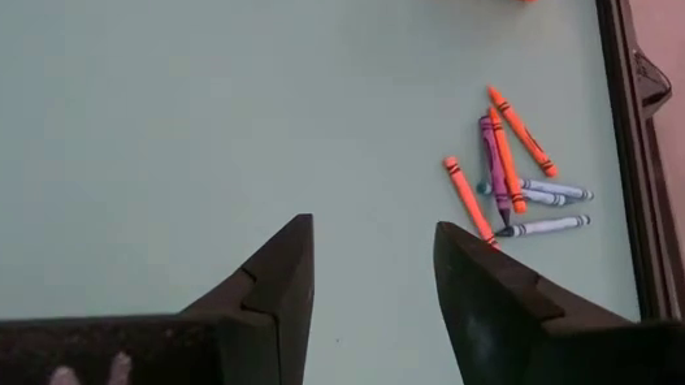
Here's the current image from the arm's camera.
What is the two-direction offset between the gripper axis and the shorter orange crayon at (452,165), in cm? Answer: right 7.7 and down 5.8
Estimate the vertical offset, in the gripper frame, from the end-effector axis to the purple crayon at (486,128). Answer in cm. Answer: down 3.5
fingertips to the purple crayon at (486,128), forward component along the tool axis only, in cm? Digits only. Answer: 23.7
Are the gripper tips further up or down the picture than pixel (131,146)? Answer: down
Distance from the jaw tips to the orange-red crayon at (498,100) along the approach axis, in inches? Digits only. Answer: 10.2
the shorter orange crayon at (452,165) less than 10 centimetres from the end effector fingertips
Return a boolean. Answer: false
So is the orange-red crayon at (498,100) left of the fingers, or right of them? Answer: right
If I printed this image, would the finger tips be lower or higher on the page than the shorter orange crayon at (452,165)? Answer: lower
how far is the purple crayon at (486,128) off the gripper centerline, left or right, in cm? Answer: right 11.0
